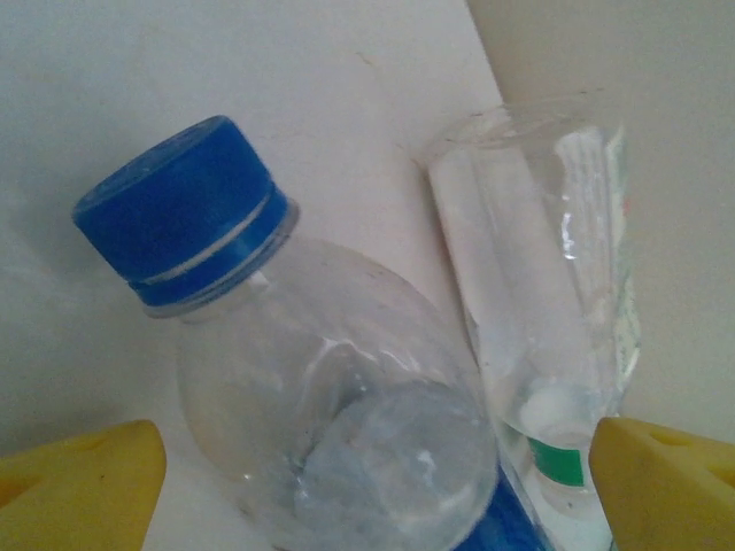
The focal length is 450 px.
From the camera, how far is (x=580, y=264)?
152 mm

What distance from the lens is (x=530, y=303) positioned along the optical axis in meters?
0.172

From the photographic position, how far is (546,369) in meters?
0.187

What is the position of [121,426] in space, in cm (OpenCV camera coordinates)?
(-4.7, 2.9, 8.5)

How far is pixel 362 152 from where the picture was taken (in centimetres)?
14.7

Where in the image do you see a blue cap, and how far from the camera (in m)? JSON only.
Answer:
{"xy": [185, 211], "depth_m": 0.064}

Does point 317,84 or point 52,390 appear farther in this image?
point 317,84

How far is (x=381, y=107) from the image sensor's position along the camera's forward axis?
0.499 ft

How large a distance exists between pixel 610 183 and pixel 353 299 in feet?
0.335

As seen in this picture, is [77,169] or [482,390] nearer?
[77,169]

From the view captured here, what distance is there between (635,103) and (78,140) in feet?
0.741

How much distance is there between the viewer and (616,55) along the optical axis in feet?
0.649

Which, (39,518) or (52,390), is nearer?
(39,518)

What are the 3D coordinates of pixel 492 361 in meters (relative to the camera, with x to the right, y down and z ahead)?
(0.055, 0.038, 0.200)

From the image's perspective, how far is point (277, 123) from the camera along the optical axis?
4.86 inches

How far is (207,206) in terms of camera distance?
0.066 m

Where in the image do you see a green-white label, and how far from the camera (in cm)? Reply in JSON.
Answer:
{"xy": [559, 464], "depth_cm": 21.0}

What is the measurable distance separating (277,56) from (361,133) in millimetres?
36
